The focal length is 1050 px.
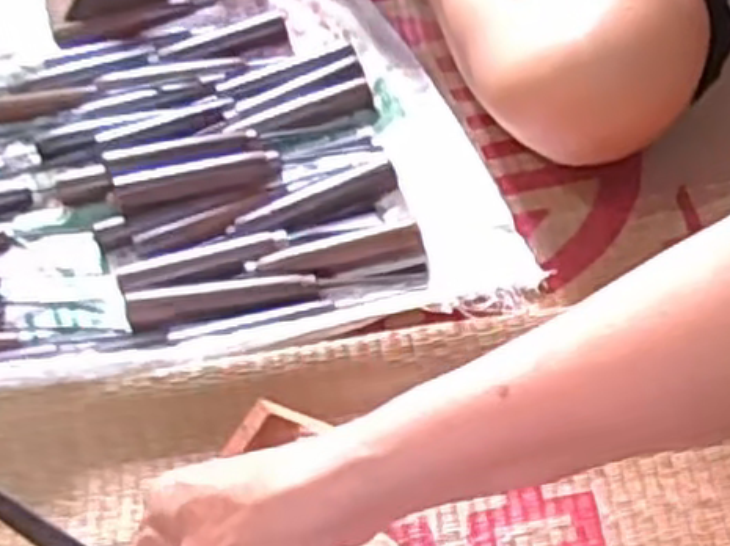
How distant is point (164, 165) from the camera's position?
73.5 centimetres

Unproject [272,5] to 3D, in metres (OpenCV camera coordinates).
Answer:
(-0.068, -0.207, 0.881)

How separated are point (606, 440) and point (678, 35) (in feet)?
1.076

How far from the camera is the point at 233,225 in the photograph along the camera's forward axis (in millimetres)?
725

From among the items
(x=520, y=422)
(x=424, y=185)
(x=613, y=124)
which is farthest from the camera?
(x=424, y=185)

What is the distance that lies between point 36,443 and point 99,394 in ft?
0.151

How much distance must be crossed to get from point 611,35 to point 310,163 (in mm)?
245

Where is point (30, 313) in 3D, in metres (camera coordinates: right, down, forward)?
(-0.208, 0.028, 0.702)

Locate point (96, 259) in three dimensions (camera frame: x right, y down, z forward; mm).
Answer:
(-171, -6, 723)

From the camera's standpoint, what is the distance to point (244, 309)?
675 mm

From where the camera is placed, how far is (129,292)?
68.8 cm

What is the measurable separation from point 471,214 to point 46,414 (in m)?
0.294

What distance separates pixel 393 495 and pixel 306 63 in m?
0.498

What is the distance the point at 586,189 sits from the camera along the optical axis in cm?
72.4

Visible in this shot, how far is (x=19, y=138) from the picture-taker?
809mm

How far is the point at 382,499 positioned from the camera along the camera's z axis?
39.0 centimetres

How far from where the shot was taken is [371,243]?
27.65 inches

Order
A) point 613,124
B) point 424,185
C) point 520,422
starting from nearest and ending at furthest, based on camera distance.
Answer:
point 520,422, point 613,124, point 424,185

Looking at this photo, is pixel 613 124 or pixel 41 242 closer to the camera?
pixel 613 124

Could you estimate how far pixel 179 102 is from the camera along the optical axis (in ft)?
2.660

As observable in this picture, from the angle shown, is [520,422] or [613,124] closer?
[520,422]

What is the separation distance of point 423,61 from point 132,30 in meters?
0.228
